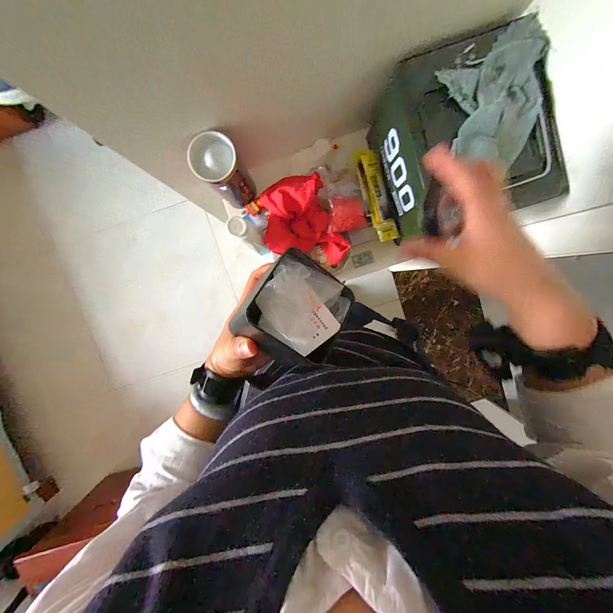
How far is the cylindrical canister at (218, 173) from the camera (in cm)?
44.7
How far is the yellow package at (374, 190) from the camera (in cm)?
47.1
